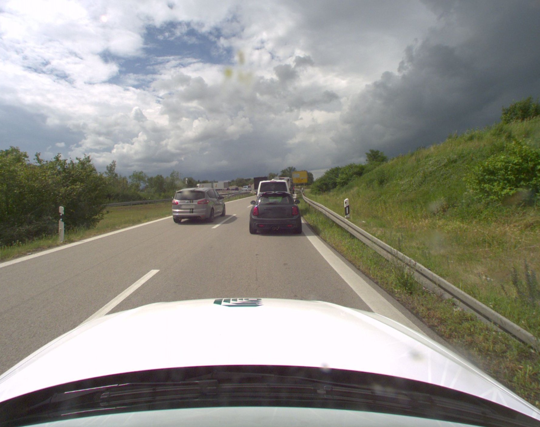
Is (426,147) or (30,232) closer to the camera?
(30,232)

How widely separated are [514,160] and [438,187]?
5.05 metres

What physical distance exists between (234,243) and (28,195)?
1139 centimetres

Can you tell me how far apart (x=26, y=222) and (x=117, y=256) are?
12.4 m

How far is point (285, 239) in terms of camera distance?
9.07 meters

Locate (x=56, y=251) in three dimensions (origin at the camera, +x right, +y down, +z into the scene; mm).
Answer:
(-5593, 996, 7118)

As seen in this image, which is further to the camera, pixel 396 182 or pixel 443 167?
pixel 396 182

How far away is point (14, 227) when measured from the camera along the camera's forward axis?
1201cm

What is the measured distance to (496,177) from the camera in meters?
11.8

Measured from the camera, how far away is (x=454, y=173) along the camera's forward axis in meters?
16.8

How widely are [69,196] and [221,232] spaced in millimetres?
10269

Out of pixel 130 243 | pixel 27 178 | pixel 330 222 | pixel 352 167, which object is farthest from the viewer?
pixel 352 167

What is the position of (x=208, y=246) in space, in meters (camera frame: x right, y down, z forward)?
(-1.69, 0.87, 7.87)

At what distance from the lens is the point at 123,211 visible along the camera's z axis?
37.0 meters

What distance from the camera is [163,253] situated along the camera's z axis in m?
6.88

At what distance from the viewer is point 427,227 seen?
10.2 m

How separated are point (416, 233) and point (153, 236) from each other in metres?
8.18

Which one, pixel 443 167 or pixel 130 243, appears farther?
pixel 443 167

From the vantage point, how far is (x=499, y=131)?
2215 centimetres

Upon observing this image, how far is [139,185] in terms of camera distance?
67519mm

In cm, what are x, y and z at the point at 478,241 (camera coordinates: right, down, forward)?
(471, 59, 748)

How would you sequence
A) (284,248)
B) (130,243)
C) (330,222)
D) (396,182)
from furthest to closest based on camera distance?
(396,182) → (330,222) → (130,243) → (284,248)

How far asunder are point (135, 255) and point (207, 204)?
6.24m
